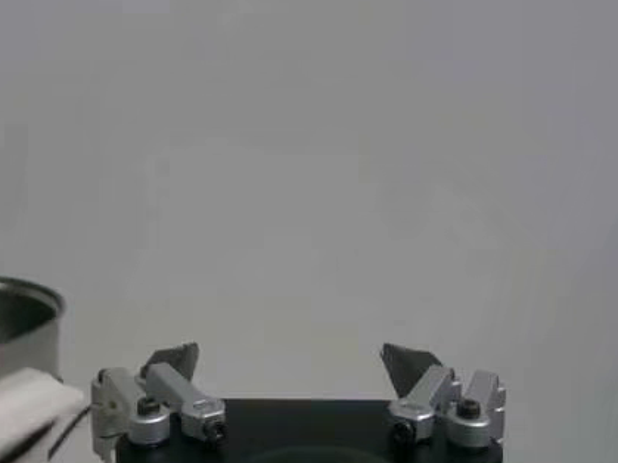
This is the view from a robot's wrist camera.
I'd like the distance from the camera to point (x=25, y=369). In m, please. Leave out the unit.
0.272

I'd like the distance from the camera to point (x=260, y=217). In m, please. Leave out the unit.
0.541

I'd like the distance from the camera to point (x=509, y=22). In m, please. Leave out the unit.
0.462

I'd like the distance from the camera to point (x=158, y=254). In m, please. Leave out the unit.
0.579

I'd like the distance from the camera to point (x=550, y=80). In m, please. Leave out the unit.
0.457

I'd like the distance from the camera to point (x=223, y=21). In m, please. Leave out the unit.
0.542

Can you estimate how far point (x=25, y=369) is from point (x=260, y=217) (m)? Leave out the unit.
0.308

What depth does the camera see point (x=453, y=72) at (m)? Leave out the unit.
0.478

